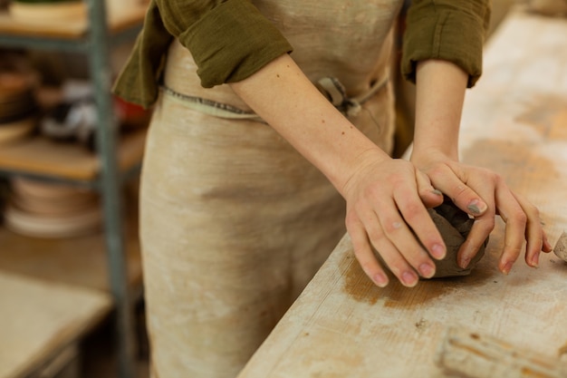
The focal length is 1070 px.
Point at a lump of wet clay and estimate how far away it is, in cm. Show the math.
Position in the image: (453, 238)
Edge pixels: (449, 199), (457, 276)
Apparent span = √((457 − 449)² + (276 − 199)²) = 77 px
Real span ≈ 8.5 cm
Depth = focal length × real span / apparent span = 1070 × 8.5 / 77 = 118.1 cm
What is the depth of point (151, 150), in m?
1.551
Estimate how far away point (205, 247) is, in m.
1.514
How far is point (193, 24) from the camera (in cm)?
126.4
